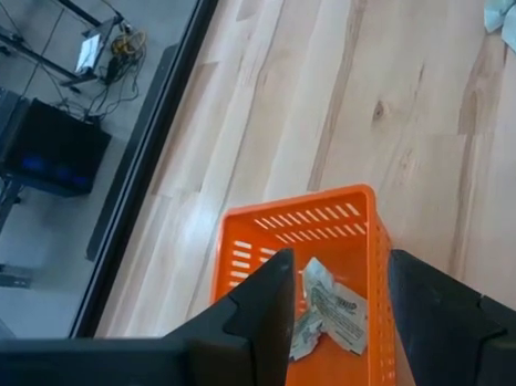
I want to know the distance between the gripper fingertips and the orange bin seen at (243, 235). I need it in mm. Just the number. 151
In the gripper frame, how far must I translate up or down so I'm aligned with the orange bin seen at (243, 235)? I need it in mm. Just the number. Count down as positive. 51
